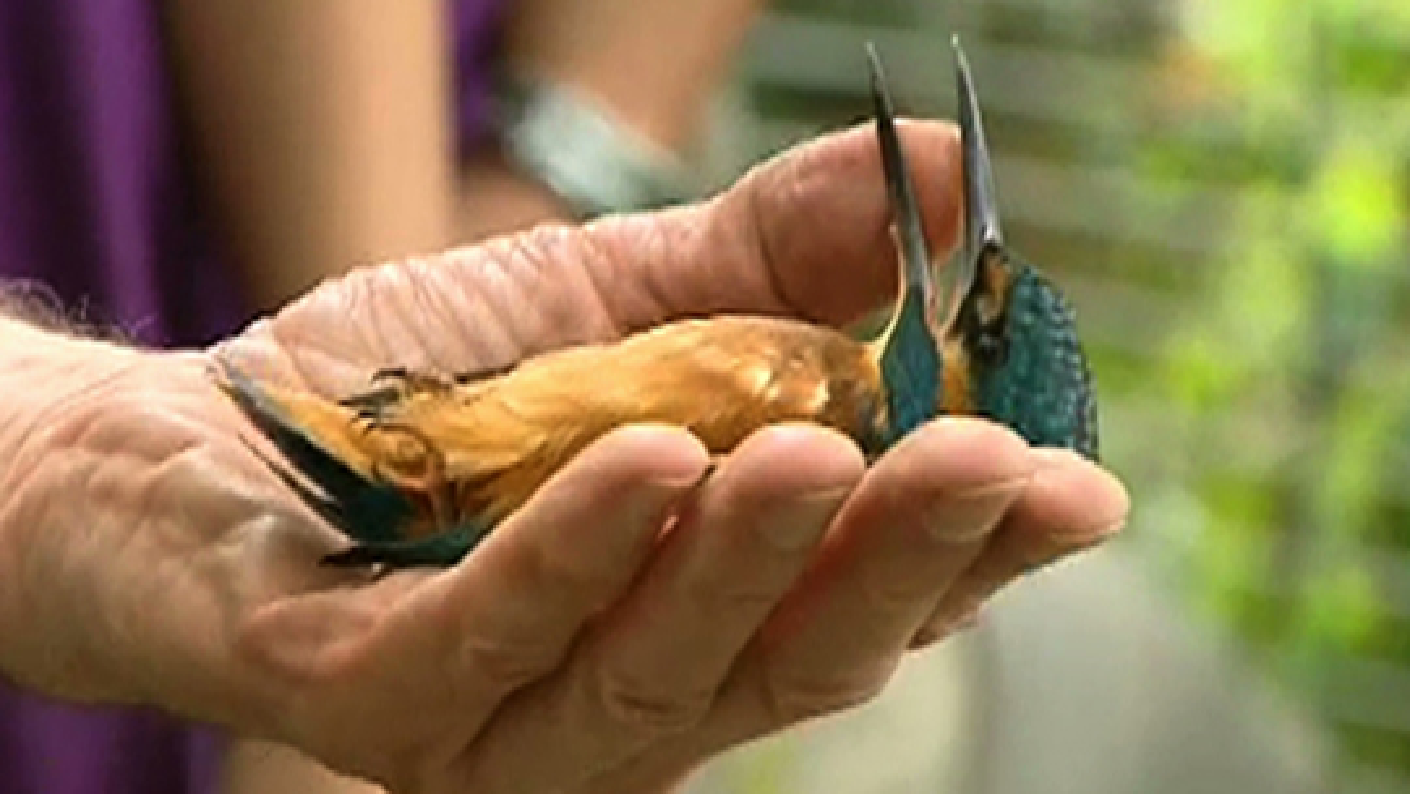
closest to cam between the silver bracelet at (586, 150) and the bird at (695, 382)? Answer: The bird sits closer.
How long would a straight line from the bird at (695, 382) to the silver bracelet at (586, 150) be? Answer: Best guess: 34.7 centimeters.
